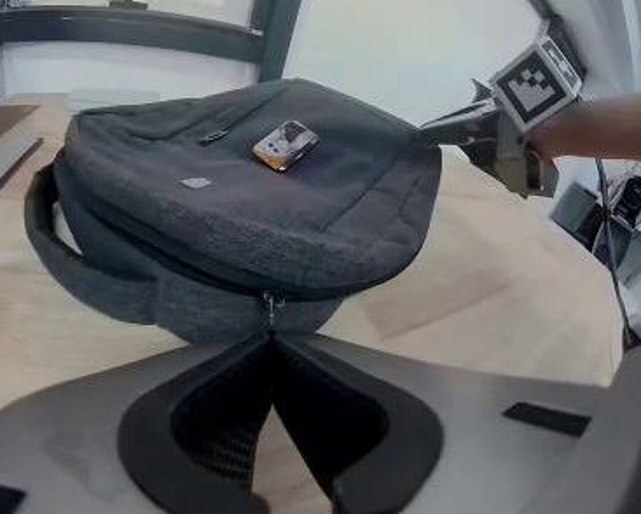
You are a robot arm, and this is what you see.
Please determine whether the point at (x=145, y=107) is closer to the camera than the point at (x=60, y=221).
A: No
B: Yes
A
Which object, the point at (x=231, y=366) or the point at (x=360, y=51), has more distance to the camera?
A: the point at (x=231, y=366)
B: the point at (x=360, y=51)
B
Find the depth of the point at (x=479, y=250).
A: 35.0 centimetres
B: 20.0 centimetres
A
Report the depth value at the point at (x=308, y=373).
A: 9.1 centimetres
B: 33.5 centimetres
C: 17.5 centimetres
A
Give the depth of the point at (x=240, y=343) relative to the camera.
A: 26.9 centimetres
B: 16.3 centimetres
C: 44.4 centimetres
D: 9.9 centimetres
D
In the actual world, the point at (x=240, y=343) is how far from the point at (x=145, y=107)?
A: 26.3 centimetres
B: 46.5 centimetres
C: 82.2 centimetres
A
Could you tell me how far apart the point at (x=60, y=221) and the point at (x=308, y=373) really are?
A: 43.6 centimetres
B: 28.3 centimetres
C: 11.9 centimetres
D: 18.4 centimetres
D
